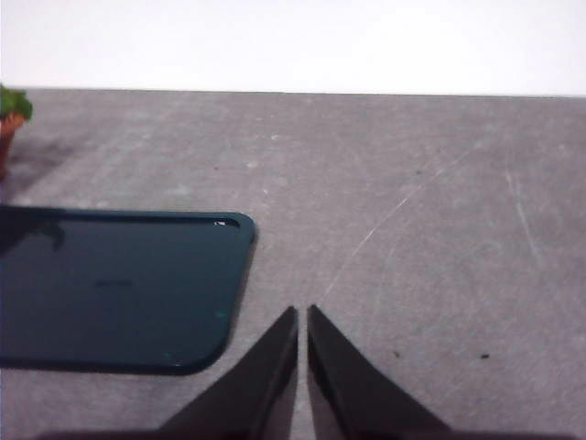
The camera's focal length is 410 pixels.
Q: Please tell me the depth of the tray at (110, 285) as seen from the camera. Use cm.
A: Somewhere near 30.0 cm.
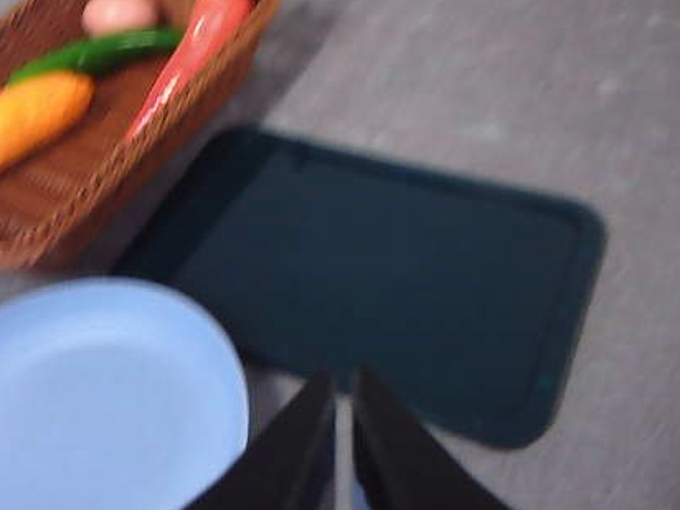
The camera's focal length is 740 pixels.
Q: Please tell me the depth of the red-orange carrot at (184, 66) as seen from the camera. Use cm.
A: Somewhere near 49.5 cm.
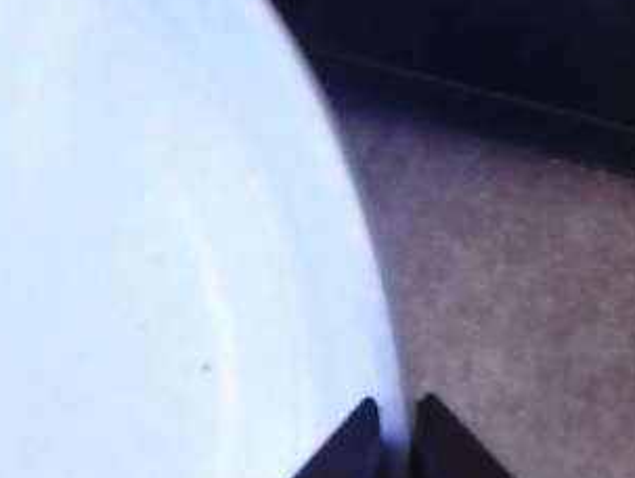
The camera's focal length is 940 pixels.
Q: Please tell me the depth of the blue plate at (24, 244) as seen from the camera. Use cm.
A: Somewhere near 18.1 cm.
